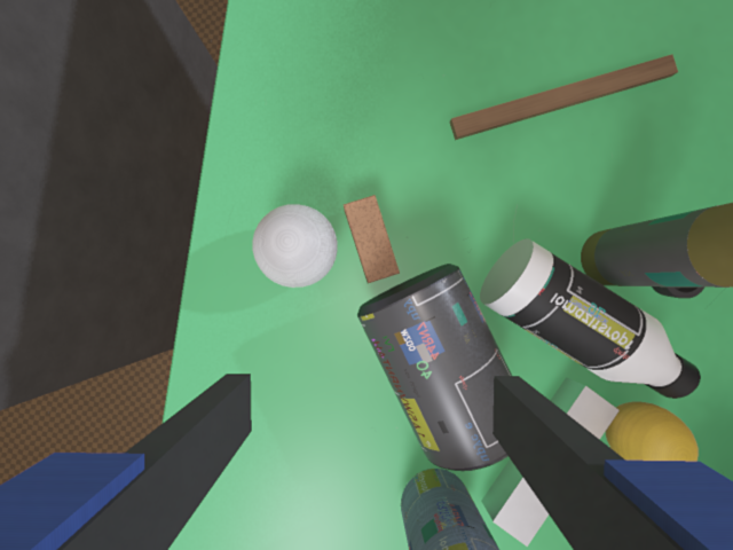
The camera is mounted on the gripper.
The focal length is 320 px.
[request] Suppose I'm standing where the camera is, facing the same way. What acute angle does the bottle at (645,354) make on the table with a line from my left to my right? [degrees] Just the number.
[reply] 32
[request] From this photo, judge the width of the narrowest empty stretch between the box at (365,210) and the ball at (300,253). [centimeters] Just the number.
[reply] 1.2
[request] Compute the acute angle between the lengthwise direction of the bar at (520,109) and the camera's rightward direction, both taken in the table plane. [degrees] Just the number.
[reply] 17
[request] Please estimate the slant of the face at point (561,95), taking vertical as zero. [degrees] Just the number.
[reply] 90
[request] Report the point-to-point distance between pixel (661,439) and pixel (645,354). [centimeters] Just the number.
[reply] 6.0
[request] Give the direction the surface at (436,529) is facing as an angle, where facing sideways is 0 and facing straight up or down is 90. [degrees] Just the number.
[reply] 0
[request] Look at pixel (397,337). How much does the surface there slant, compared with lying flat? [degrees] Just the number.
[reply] 34
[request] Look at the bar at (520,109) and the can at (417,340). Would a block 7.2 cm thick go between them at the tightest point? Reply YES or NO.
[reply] YES.
